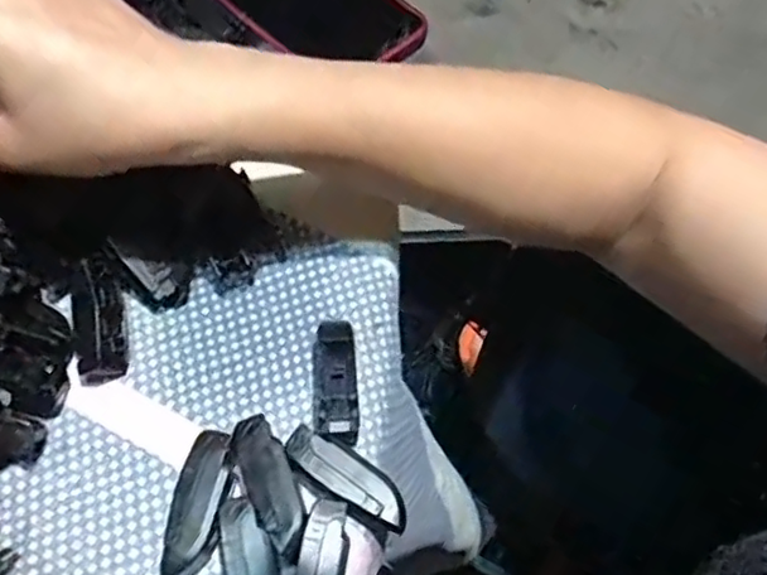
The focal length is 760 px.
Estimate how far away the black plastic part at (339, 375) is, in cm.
31.5
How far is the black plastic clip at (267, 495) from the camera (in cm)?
29.1
